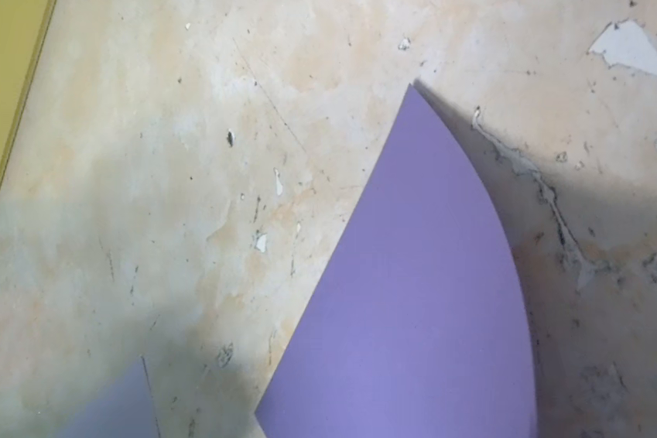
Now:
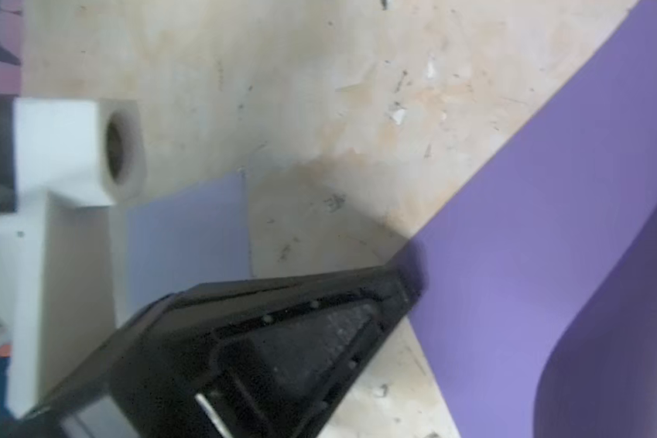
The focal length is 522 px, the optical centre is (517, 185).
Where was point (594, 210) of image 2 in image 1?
[438, 264]
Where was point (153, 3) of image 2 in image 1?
[48, 218]
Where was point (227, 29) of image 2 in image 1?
[111, 218]
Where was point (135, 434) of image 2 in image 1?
out of view
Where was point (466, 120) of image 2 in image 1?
[317, 221]
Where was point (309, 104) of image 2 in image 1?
[187, 262]
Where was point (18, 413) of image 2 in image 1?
moved
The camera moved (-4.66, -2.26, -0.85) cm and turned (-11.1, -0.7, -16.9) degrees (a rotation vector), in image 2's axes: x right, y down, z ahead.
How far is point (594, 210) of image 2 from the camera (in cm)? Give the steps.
Match in image 1: (438, 264)
Lens distortion: small
With the camera's turn undone = (438, 264) rotated by (11.1, 0.7, 16.9) degrees = (440, 138)
Disparity in x = 440 - 594 = -154 px
Pixels from centre = 440 - 517 = -77 px
Depth = (focal length × move right - pixels from centre × move ahead) / disparity = (522 × (-4.66) - (-77) × (-0.85)) / (-154) = (-2432.52 - 65.45) / (-154) = -2497.97 / (-154) = 16.2 cm
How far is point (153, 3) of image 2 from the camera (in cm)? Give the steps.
Match in image 1: (48, 218)
Lens distortion: small, but non-square pixels can throw off triangulation
Depth ≈ 33.6 cm
